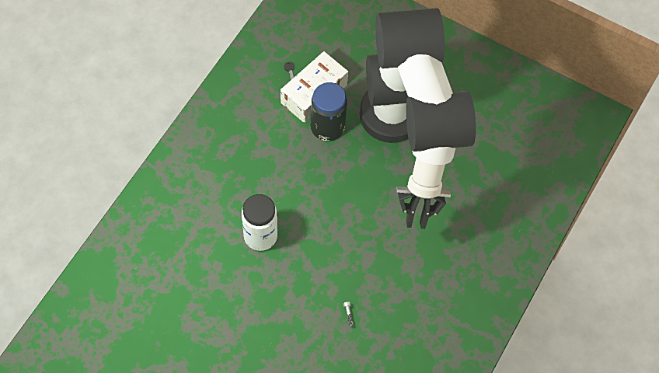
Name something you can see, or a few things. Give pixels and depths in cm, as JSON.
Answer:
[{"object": "jar", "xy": [328, 111], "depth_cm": 226.7}]

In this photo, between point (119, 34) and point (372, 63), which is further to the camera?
point (119, 34)

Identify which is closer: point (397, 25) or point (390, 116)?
point (397, 25)

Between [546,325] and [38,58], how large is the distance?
5.552 ft

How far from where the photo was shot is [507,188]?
7.701 feet

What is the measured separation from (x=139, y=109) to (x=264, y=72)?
102.3 centimetres

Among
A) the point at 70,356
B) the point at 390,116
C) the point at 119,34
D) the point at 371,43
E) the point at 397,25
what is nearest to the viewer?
the point at 397,25

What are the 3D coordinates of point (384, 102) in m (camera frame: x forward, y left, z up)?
(2.256, -0.108, 0.165)

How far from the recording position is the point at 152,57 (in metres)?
3.457

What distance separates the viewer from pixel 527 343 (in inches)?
122.29

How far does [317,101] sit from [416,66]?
0.981 feet

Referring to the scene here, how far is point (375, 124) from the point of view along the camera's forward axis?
7.750 feet

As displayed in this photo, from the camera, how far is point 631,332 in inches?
123.16

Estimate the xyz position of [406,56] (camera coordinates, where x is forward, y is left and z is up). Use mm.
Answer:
(2032, -136, 232)

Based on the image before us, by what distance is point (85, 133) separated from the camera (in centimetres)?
334.1

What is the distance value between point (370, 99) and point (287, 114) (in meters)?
0.209

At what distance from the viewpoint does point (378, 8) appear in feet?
8.290

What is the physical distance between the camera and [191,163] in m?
2.350
